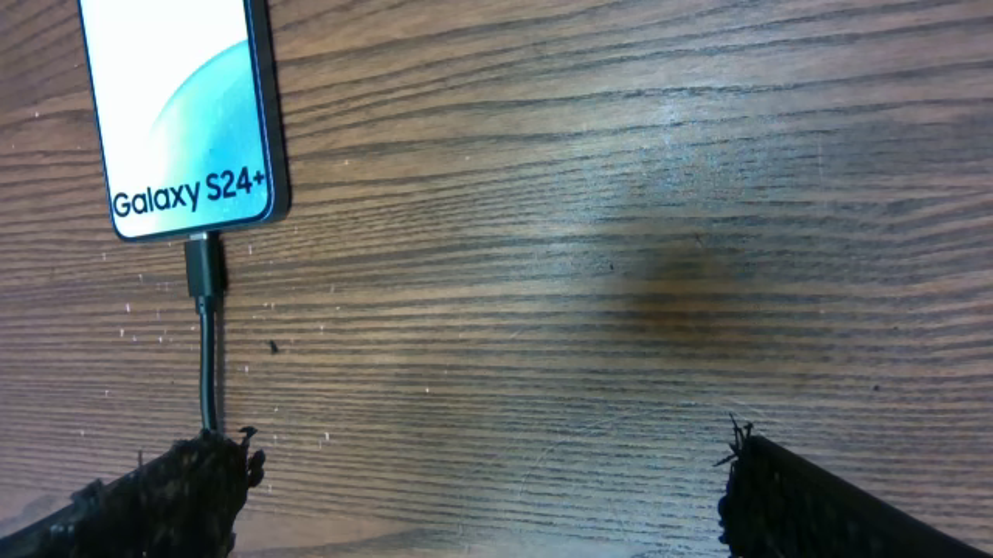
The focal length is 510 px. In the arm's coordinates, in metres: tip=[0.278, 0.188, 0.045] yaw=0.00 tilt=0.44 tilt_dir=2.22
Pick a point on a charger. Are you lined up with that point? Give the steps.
Charger: pixel (205, 267)
Where the gripper would land: (544, 379)
Gap right in the image: about -0.118 m
Gap up in the image: about 0.031 m
Image right, in the arm's axes = (cos(yaw), sin(yaw)) = (cos(0.00), sin(0.00)) = (1.000, 0.000)
Image up, in the arm's axes = (-sin(yaw), cos(yaw)) = (0.000, 1.000)
Move = gap right * image right + gap up * image up = -0.118 * (1.000, 0.000) + 0.031 * (0.000, 1.000) = (-0.118, 0.031) m
Goal = tip + move = (0.278, 0.188) + (-0.118, 0.031) = (0.160, 0.219) m
Distance to move = sqrt((-0.118)^2 + 0.031^2) = 0.122 m
Lined up (within 0.02 m)? 0.122 >= 0.02, so no
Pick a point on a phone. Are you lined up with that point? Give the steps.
Phone: pixel (180, 107)
Where the gripper would land: (544, 379)
Gap right in the image: about -0.125 m
Gap up in the image: about 0.085 m
Image right, in the arm's axes = (cos(yaw), sin(yaw)) = (cos(0.00), sin(0.00)) = (1.000, 0.000)
Image up, in the arm's axes = (-sin(yaw), cos(yaw)) = (0.000, 1.000)
Move = gap right * image right + gap up * image up = -0.125 * (1.000, 0.000) + 0.085 * (0.000, 1.000) = (-0.125, 0.085) m
Goal = tip + move = (0.278, 0.188) + (-0.125, 0.085) = (0.153, 0.273) m
Distance to move = sqrt((-0.125)^2 + 0.085^2) = 0.151 m
Lined up (within 0.02 m)? 0.151 >= 0.02, so no
